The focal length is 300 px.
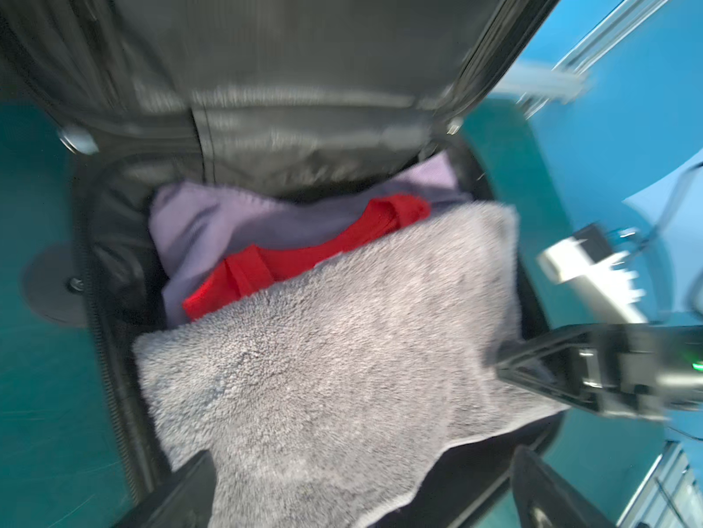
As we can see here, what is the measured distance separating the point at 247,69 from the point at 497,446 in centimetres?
36.4

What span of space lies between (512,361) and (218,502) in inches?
9.27

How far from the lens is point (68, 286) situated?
0.692 ft

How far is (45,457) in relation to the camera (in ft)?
0.703

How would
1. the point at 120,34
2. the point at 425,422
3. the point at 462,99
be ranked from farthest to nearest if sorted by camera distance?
the point at 462,99, the point at 425,422, the point at 120,34

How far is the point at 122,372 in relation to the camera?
0.160 meters

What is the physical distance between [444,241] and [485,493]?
0.201 meters

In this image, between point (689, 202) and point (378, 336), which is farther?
point (689, 202)

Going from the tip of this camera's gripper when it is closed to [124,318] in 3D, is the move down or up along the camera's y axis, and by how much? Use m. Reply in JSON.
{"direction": "up", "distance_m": 0.025}

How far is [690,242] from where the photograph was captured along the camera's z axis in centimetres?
46.9

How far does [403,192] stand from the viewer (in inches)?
13.19

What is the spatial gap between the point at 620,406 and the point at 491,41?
30.3 cm

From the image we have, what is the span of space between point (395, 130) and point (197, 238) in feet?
0.657

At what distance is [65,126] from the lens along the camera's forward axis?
0.165 meters

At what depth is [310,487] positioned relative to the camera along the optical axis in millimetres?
189

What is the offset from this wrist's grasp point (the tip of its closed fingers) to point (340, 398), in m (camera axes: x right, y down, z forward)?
(-0.011, 0.033, 0.110)

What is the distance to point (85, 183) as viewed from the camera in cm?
17.9

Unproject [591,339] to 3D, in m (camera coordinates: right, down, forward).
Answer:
(0.186, 0.055, 0.218)

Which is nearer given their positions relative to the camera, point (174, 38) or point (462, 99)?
point (174, 38)

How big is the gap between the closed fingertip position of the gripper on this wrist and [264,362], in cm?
10.6

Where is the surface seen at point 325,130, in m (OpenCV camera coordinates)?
(-0.021, -0.105, 0.257)

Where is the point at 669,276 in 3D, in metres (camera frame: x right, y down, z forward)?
(0.565, 0.021, 0.497)

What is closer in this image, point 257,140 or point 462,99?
point 257,140

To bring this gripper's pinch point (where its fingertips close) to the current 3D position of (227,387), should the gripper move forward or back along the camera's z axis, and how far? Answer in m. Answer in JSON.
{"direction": "forward", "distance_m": 0.081}

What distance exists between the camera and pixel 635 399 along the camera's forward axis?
0.199 meters

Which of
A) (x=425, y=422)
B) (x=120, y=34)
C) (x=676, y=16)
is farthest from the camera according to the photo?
(x=676, y=16)

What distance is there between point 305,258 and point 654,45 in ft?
2.144
